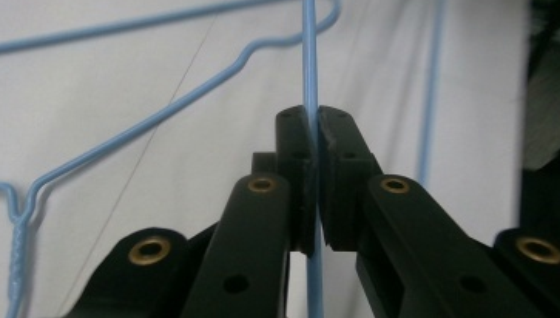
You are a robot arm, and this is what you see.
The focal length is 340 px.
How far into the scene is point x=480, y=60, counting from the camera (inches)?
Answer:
8.5 in.
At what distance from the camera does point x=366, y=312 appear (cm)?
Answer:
15.7 cm.
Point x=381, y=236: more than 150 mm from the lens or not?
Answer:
No.
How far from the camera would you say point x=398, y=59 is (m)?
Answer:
0.216 m.
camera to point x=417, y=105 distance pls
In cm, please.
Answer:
20.2 cm.
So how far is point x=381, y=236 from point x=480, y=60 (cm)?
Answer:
19.9 cm.
